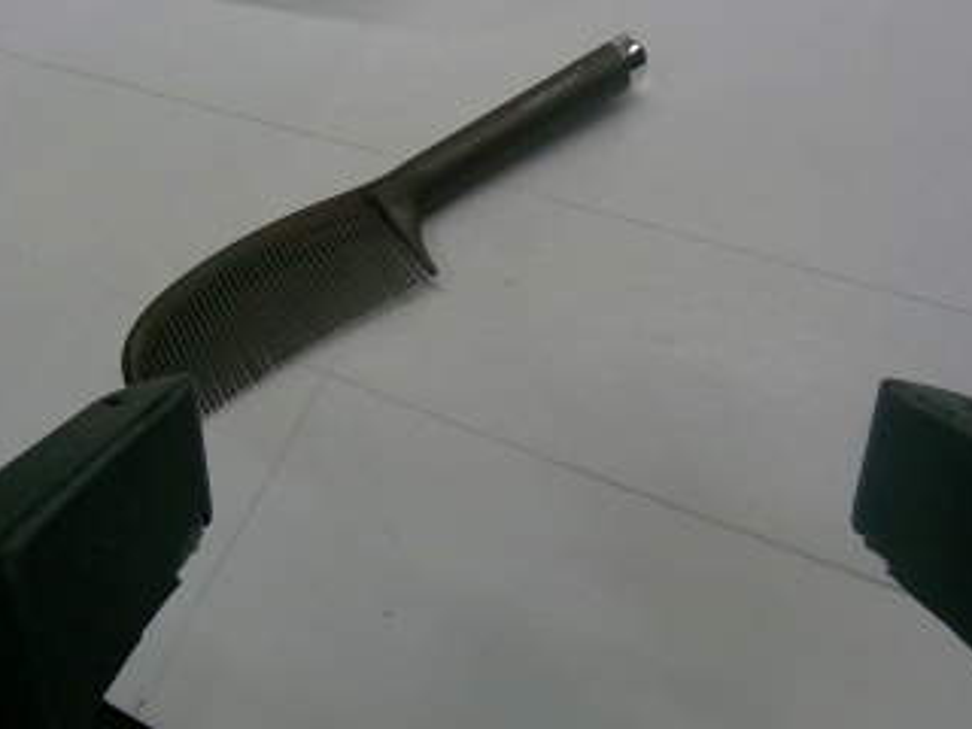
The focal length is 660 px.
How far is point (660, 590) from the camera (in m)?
0.178
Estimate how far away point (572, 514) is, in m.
0.189
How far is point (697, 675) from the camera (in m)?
0.168
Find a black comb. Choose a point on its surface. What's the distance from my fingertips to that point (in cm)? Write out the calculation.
Where the fingertips would meet: pixel (519, 402), depth: about 11.2 cm
Black comb: pixel (308, 271), depth: about 22.7 cm
Forward = object depth - fingertip depth = 22.7 - 11.2 = 11.5 cm
Right of the fingertips: about -6.3 cm
Down from the fingertips: about -3.8 cm
Distance = sqrt(forward^2 + right^2 + down^2) = sqrt(11.5^2 + (-6.3)^2 + (-3.8)^2) = 13.7 cm
